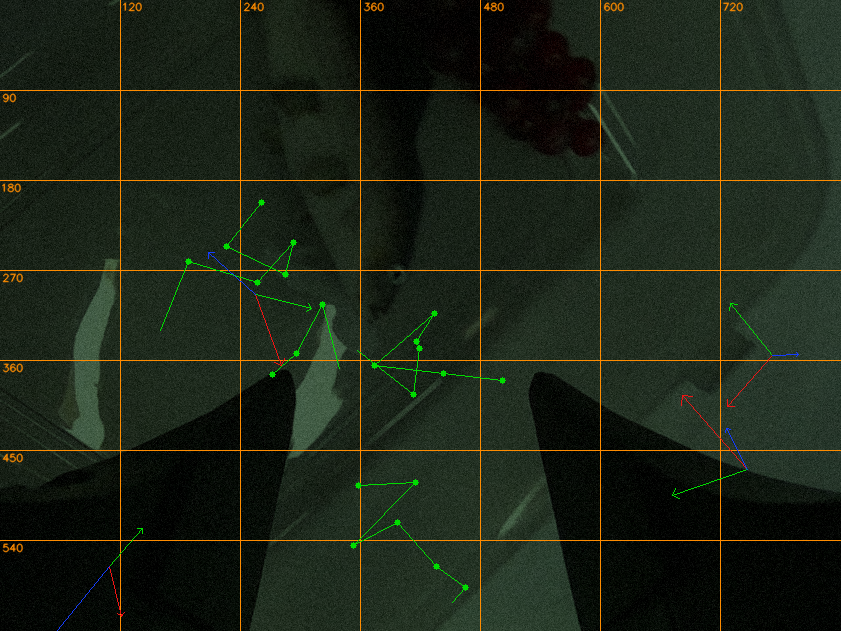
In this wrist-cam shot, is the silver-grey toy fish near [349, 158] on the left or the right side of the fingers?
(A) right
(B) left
B
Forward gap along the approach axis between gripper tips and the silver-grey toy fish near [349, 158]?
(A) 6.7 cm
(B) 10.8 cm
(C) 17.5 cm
B
